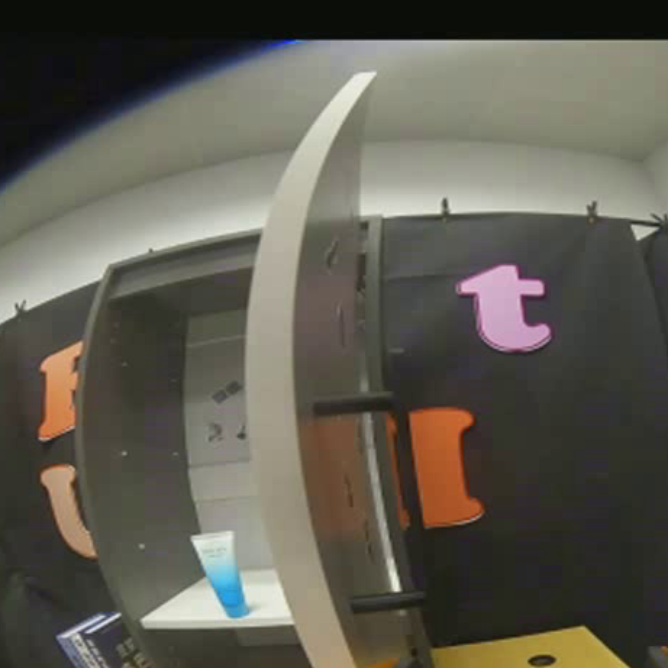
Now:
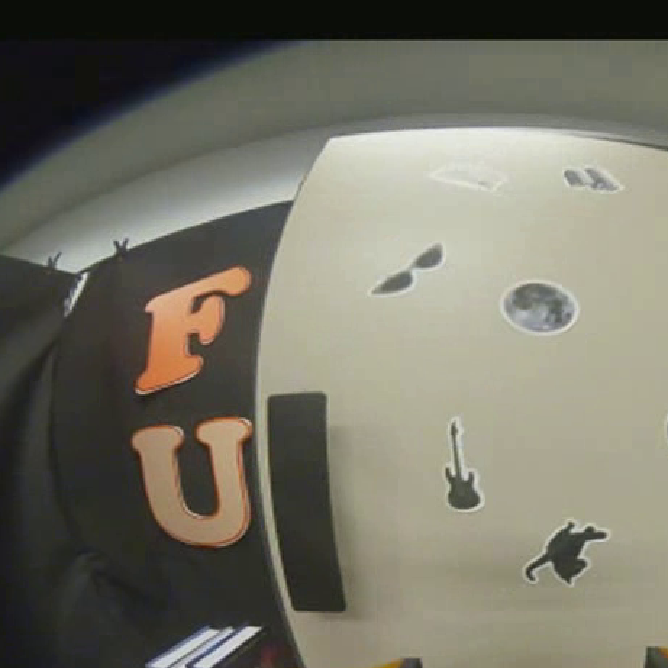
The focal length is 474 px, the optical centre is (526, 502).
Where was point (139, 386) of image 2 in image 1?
[41, 433]
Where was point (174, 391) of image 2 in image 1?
[65, 438]
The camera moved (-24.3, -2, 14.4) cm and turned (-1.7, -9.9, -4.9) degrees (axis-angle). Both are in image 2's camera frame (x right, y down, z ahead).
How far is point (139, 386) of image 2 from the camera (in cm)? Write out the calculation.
Same point in image 1: (41, 433)
Lens distortion: too large to triangulate
Depth ≈ 80.9 cm
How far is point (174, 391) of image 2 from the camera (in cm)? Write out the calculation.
Same point in image 1: (65, 438)
Lens distortion: too large to triangulate
Depth ≈ 82.4 cm
